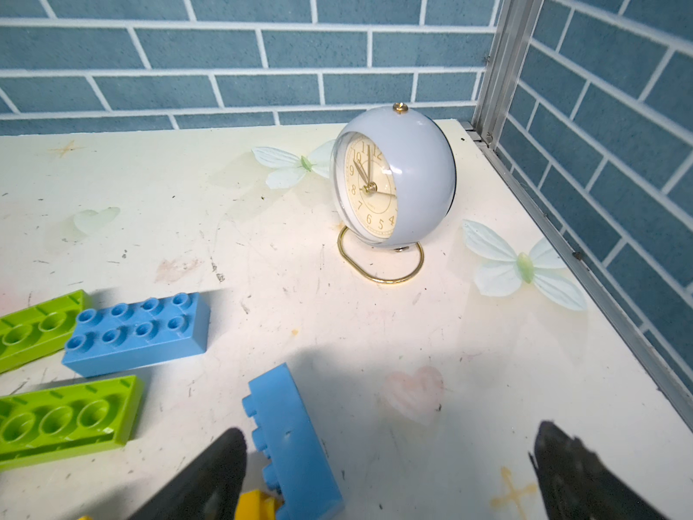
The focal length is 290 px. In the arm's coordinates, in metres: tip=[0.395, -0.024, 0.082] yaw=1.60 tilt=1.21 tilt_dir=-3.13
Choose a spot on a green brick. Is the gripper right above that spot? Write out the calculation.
Green brick: pixel (38, 427)
Spot straight below the gripper: (376, 480)
Offset right in the picture: about -0.171 m
Offset up in the picture: about 0.021 m
Picture right, in the arm's axes = (cos(yaw), sin(yaw)) = (cos(1.60), sin(1.60)) = (-0.029, 1.000)
Picture up, in the arm's axes = (-sin(yaw), cos(yaw)) = (-1.000, -0.029)
Move = offset right * picture right + offset up * picture up = -0.171 * (-0.029, 1.000) + 0.021 * (-1.000, -0.029) = (-0.016, -0.172) m
New position = tip + move = (0.395, -0.024) + (-0.016, -0.172) = (0.379, -0.196) m
Length of the move = sqrt((-0.016)^2 + (-0.172)^2) = 0.173 m
Lined up (within 0.02 m)? 0.173 >= 0.02, so no
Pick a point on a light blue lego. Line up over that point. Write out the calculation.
Light blue lego: pixel (128, 336)
Spot straight below the gripper: (376, 480)
Offset right in the picture: about -0.145 m
Offset up in the picture: about 0.063 m
Picture right, in the arm's axes = (cos(yaw), sin(yaw)) = (cos(1.60), sin(1.60)) = (-0.029, 1.000)
Picture up, in the arm's axes = (-sin(yaw), cos(yaw)) = (-1.000, -0.029)
Move = offset right * picture right + offset up * picture up = -0.145 * (-0.029, 1.000) + 0.063 * (-1.000, -0.029) = (-0.059, -0.147) m
New position = tip + move = (0.395, -0.024) + (-0.059, -0.147) = (0.336, -0.171) m
Length of the move = sqrt((-0.059)^2 + (-0.147)^2) = 0.158 m
Lined up already (within 0.02 m)? 0.158 >= 0.02, so no
